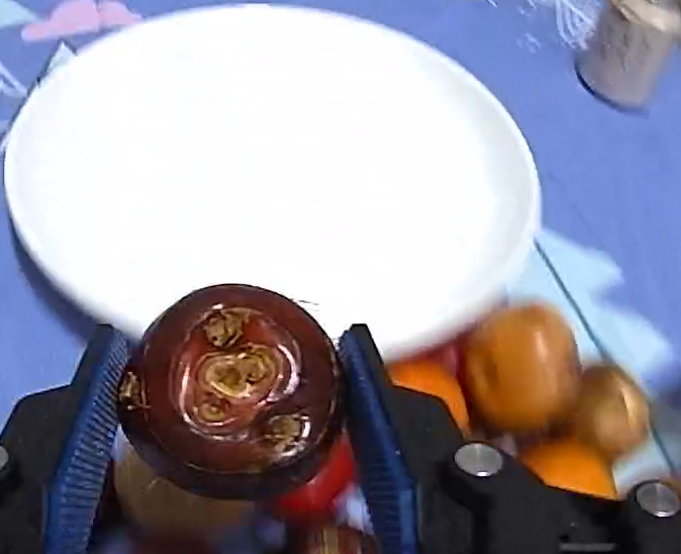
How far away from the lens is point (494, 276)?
256 mm

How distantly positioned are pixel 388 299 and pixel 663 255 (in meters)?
0.18

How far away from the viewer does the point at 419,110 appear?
1.158ft

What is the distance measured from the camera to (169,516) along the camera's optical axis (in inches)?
6.85

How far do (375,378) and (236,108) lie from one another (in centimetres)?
26.9

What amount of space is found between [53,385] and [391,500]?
18.4cm

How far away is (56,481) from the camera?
7.2cm

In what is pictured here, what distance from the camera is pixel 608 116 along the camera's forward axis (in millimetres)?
417

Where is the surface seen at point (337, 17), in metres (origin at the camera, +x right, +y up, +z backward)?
(0.002, 0.162, -0.369)

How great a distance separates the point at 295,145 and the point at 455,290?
0.12 meters

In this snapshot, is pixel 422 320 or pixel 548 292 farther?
pixel 548 292

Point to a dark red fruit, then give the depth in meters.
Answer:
[232, 391], 0.102 meters

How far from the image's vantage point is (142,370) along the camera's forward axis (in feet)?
0.34

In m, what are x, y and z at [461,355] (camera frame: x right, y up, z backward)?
(0.045, -0.030, -0.228)

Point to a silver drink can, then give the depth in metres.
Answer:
[631,41], 0.387 metres

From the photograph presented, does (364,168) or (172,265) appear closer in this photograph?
(172,265)

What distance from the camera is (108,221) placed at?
0.27m

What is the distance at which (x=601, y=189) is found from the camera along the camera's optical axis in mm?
362

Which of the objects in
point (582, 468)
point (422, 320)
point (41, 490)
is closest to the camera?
point (41, 490)
